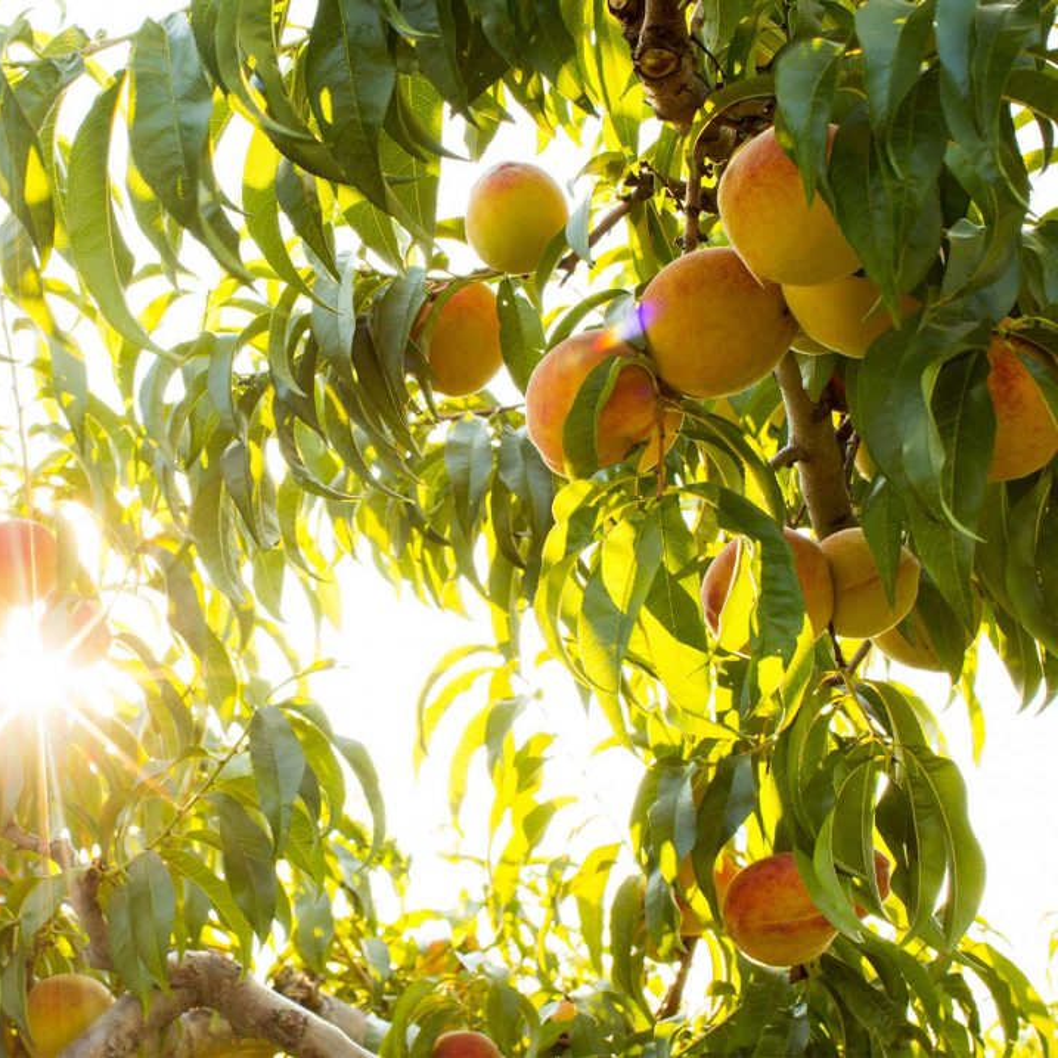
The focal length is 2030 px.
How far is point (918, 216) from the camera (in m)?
0.76
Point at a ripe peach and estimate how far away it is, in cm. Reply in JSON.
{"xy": [782, 912], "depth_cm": 107.2}
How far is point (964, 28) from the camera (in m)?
0.72
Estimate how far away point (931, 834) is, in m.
0.92
